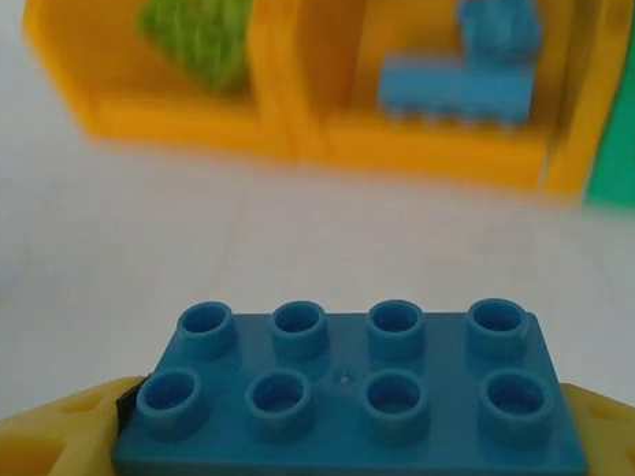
[request] i need the depth for the brick at (x=348, y=442)
Options: 0.11 m | 0.07 m
[reply] 0.07 m
[request] what is distance of the point at (x=315, y=400) to the camera
Options: 0.13 m | 0.08 m
[reply] 0.08 m
[request] Estimate the distance that separates the brick at (x=348, y=442) and the point at (x=275, y=473). Roughly is fine.
[reply] 0.01 m.
[request] Find which of the point at (x=290, y=233) and the point at (x=54, y=203) lies farther from the camera.
Options: the point at (x=54, y=203) | the point at (x=290, y=233)
[reply] the point at (x=54, y=203)
[request] I need the depth offset of the point at (x=411, y=52) relative to the point at (x=275, y=473), please.
Options: 0.02 m | 0.18 m | 0.09 m | 0.04 m
[reply] 0.18 m
[request] Could you estimate how far the point at (x=253, y=149) is from the camera?
Options: 0.25 m | 0.43 m | 0.74 m | 0.14 m
[reply] 0.25 m
